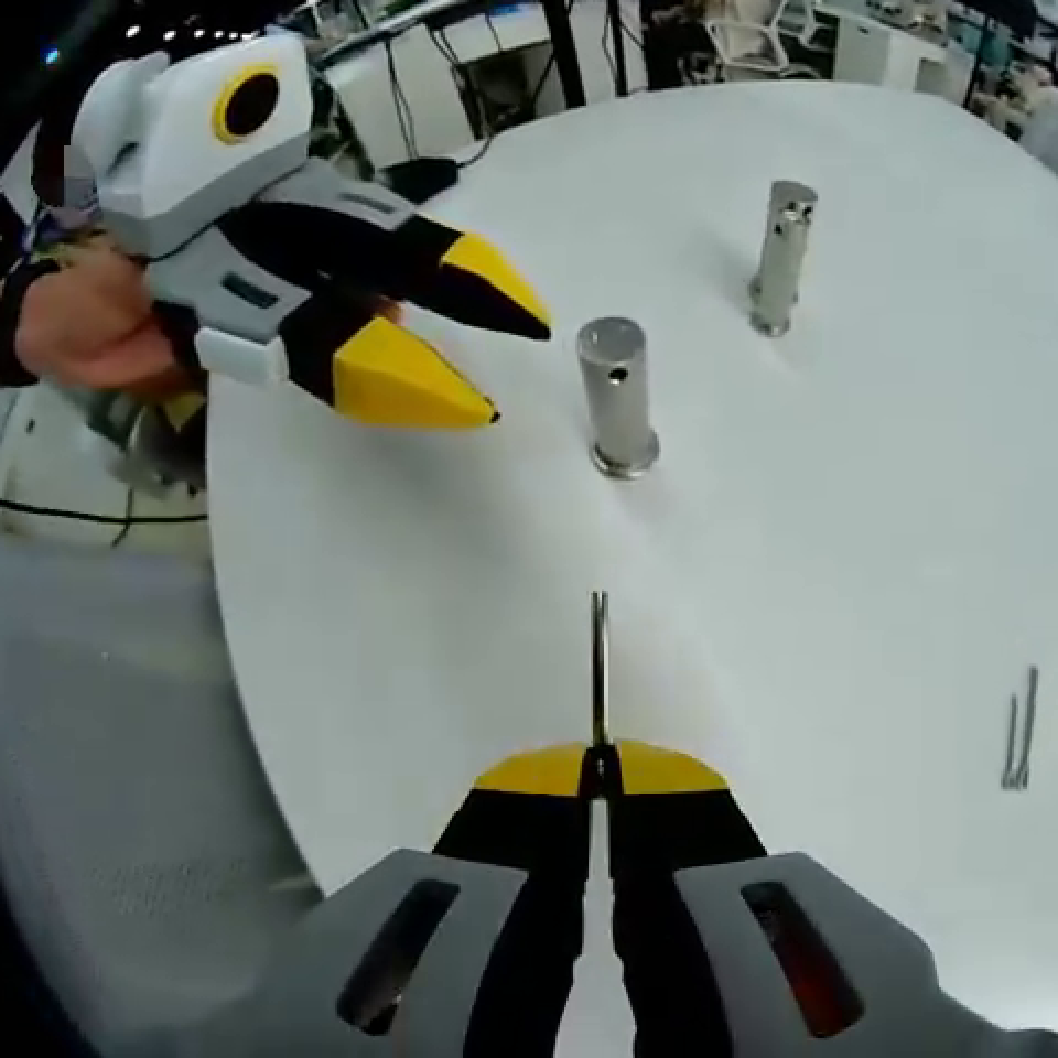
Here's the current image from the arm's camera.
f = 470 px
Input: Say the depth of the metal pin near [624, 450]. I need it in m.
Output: roughly 0.156 metres
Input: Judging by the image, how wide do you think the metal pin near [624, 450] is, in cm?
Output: roughly 1.7 centimetres
